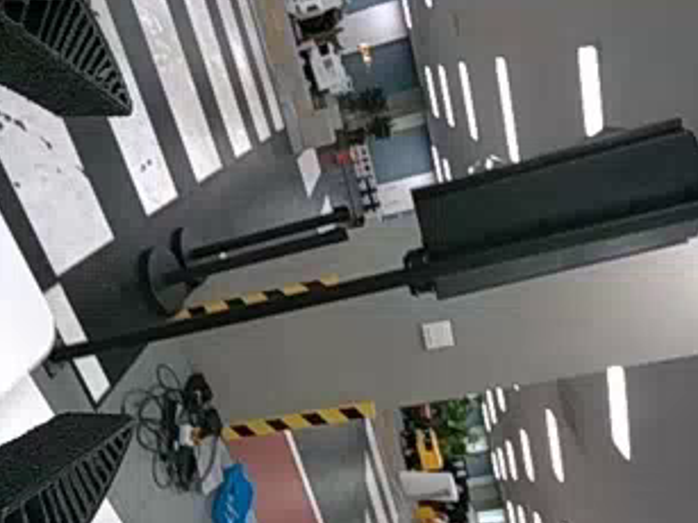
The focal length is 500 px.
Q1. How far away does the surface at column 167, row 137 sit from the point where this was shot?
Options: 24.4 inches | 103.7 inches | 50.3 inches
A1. 103.7 inches

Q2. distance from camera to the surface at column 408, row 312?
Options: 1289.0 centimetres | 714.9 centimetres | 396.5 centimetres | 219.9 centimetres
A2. 219.9 centimetres

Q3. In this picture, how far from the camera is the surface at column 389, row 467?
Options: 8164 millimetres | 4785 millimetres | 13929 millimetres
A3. 8164 millimetres

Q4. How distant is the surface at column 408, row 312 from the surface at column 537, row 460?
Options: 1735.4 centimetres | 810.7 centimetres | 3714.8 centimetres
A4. 810.7 centimetres

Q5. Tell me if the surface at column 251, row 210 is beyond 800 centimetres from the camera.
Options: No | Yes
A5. No

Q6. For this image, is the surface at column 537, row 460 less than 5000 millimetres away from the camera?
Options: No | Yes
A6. No

